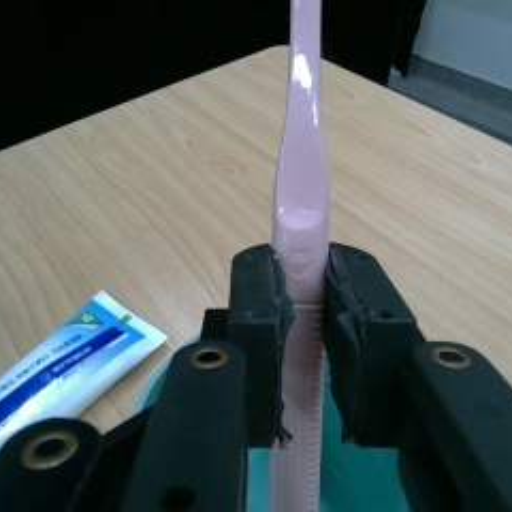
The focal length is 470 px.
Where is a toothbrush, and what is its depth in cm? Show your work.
Pixel: (301, 171)
Opposite edges: (276, 255), (327, 256)
Apparent size = √((327 - 276)² + (256 - 255)²) = 51 px
Actual size ≈ 1.1 cm
Depth = focal length × actual size / apparent size = 470 × 1.1 / 51 = 10.1 cm
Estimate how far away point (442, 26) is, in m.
1.532
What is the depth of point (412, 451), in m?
0.072
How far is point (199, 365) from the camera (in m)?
0.068
